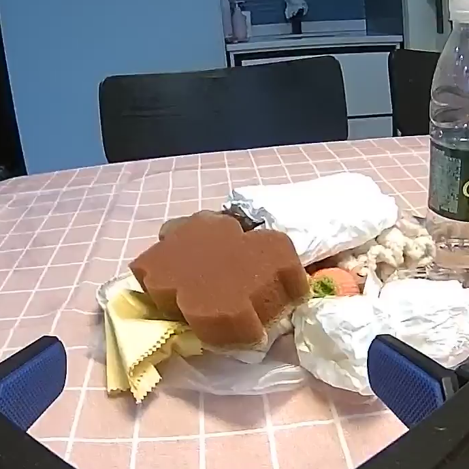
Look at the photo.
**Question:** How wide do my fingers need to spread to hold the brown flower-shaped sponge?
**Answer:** 8.2 cm

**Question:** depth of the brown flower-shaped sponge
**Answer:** 29.8 cm

